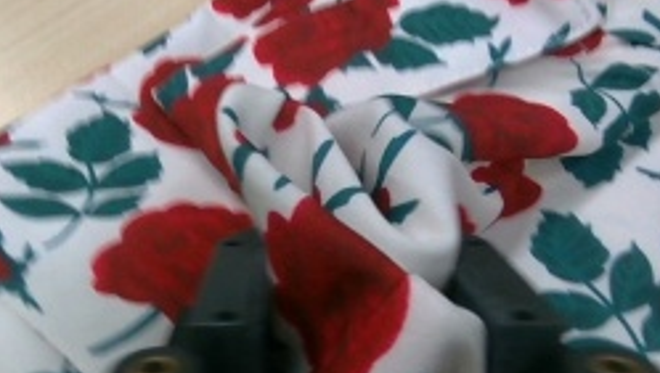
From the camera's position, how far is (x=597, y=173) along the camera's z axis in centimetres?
12.7

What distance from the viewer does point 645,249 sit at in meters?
0.112

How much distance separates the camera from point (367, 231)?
0.310 ft

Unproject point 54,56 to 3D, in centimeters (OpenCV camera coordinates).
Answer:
(-9.4, -4.4, 19.5)

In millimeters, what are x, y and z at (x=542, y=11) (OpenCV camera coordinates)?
(54, -45, 155)

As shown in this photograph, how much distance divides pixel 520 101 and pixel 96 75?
125 millimetres

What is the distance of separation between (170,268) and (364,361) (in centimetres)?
5.4

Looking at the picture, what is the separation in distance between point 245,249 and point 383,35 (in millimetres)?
82

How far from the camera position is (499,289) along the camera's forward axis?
0.269 feet

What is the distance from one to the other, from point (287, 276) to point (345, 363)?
0.021 m

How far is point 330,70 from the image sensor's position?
154 millimetres

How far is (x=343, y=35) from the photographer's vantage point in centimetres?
15.9

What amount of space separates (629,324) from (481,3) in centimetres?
9.4

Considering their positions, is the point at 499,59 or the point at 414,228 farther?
the point at 499,59

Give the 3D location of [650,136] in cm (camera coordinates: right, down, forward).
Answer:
(7.3, -1.1, 13.6)

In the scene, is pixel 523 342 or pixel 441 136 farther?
pixel 441 136

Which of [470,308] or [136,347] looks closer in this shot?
[470,308]

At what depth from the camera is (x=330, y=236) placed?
0.305 feet

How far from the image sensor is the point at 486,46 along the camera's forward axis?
0.486 feet

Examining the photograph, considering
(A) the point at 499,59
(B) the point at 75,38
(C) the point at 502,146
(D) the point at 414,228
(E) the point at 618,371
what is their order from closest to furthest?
(E) the point at 618,371, (D) the point at 414,228, (C) the point at 502,146, (A) the point at 499,59, (B) the point at 75,38

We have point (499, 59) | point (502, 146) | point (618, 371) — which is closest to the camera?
point (618, 371)

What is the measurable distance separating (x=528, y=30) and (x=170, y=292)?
0.108m

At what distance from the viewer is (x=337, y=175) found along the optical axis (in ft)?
0.341
